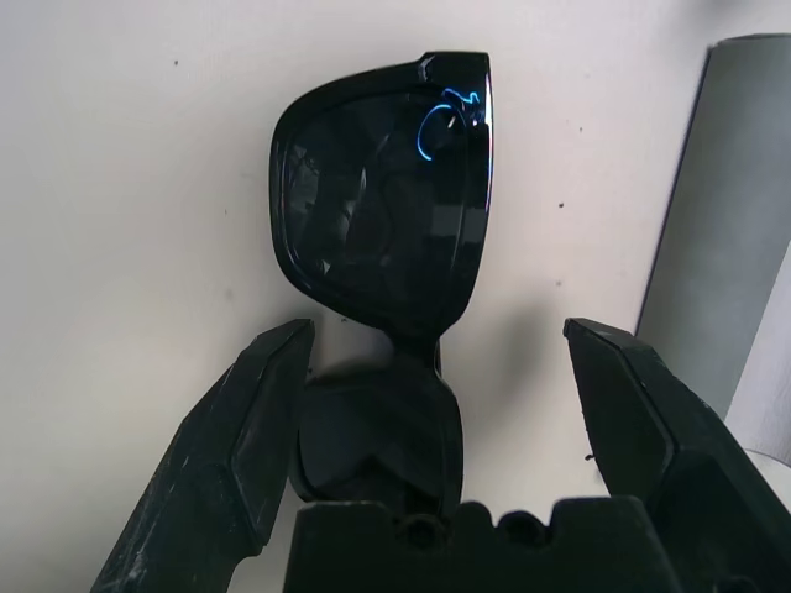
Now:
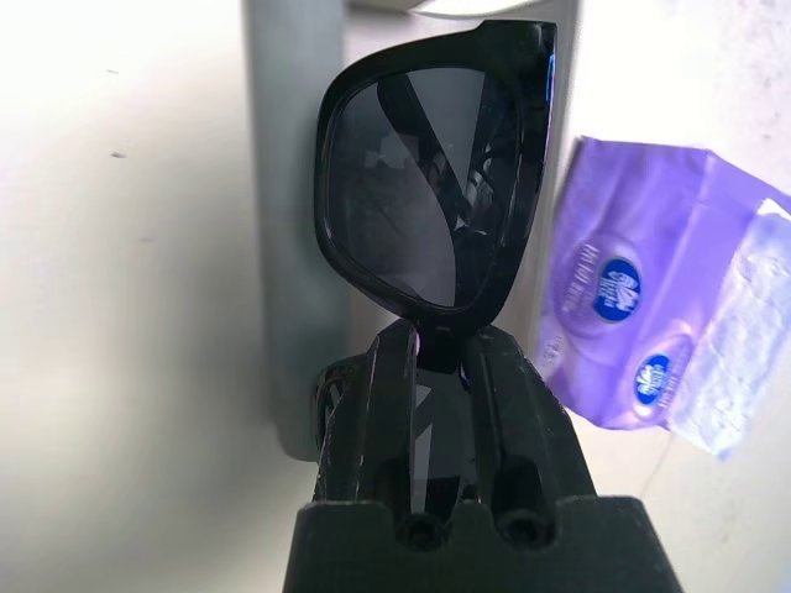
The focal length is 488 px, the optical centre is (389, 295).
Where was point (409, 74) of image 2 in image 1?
moved
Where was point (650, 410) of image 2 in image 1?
out of view
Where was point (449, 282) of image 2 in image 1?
moved
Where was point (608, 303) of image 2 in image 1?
out of view
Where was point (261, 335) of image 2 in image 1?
hidden
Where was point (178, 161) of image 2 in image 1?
[601, 217]
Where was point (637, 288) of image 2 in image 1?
out of view
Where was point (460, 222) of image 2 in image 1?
moved
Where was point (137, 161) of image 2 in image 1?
[572, 216]
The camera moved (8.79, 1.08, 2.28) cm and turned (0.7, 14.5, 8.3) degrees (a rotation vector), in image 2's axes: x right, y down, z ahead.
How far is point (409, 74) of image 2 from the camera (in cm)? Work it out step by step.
In image 1: it moved, so can't triangulate
Depth ≈ 10.8 cm
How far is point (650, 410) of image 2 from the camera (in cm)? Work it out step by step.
In image 1: out of view, so can't triangulate
Depth ≈ 21.5 cm
